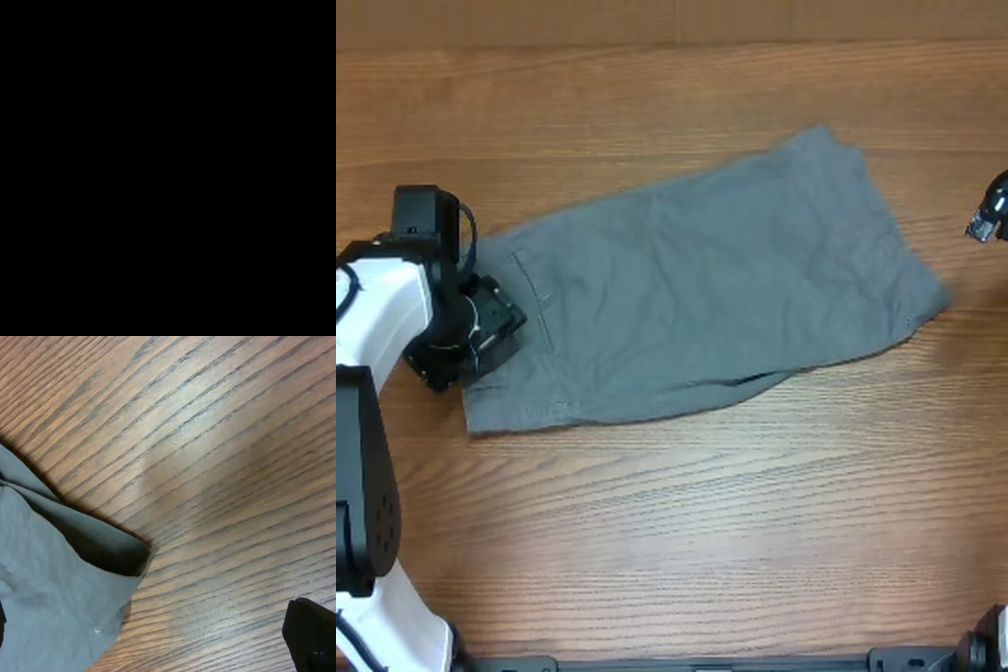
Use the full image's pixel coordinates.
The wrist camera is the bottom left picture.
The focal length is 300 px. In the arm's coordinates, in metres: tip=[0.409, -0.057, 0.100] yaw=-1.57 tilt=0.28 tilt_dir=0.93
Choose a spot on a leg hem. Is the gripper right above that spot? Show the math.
Leg hem: at (101, 546)
Where the gripper would land: (182, 515)
Offset right in the picture: about -0.055 m
Offset up in the picture: about -0.027 m
Picture right, in the arm's axes = (cos(yaw), sin(yaw)) = (cos(-1.57), sin(-1.57)) = (0.001, -1.000)
Picture up, in the arm's axes = (-sin(yaw), cos(yaw)) = (1.000, 0.001)
Move = offset right * picture right + offset up * picture up = -0.055 * (0.001, -1.000) + (-0.027) * (1.000, 0.001) = (-0.027, 0.055) m
New position = tip + move = (0.409, -0.057) + (-0.027, 0.055) = (0.382, -0.002) m
Length of the move = sqrt((-0.027)^2 + 0.055^2) = 0.061 m
Lined up (within 0.02 m)? 0.061 >= 0.02, so no
